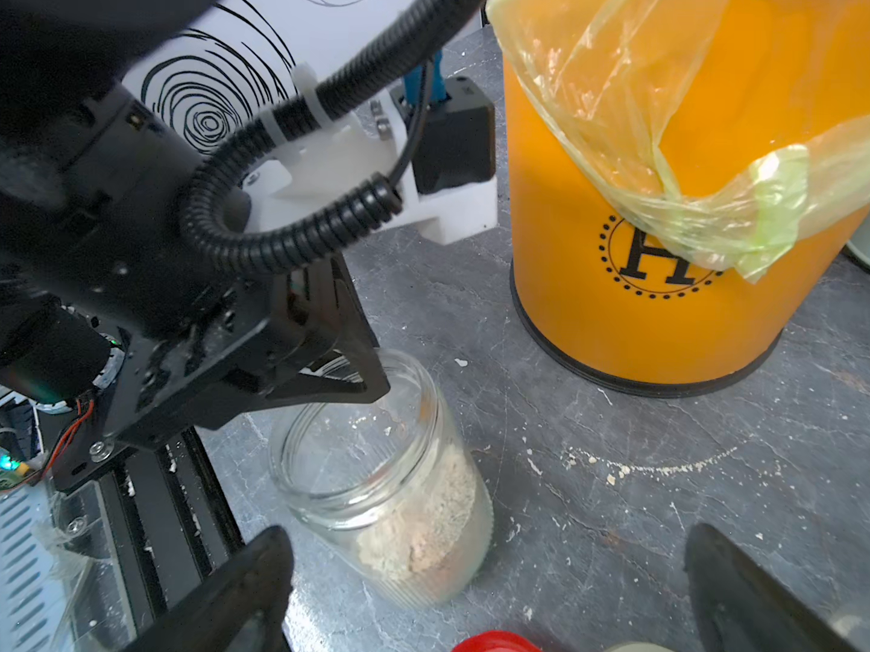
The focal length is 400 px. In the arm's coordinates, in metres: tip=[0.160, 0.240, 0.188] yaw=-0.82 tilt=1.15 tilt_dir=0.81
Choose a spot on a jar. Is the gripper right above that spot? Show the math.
Jar: at (420, 552)
Spot straight below the gripper: (531, 617)
Offset right in the image ≈ -0.047 m
Offset up in the image ≈ 0.017 m
Image right, in the arm's axes = (cos(yaw), sin(yaw)) = (cos(-0.82), sin(-0.82)) = (0.682, -0.731)
Image up, in the arm's axes = (-sin(yaw), cos(yaw)) = (0.731, 0.682)
Move = offset right * image right + offset up * image up = -0.047 * (0.682, -0.731) + 0.017 * (0.731, 0.682) = (-0.020, 0.046) m
Goal = tip + move = (0.160, 0.240) + (-0.020, 0.046) = (0.140, 0.286) m
Length of the move = sqrt((-0.020)^2 + 0.046^2) = 0.050 m
Lined up (within 0.02 m)? 0.050 >= 0.02, so no
